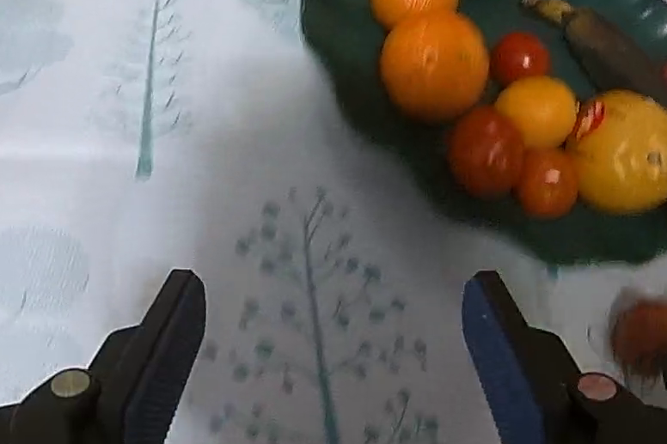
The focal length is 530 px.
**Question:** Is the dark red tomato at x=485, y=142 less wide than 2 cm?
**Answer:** nope

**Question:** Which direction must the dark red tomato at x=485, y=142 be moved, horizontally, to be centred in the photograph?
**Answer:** left

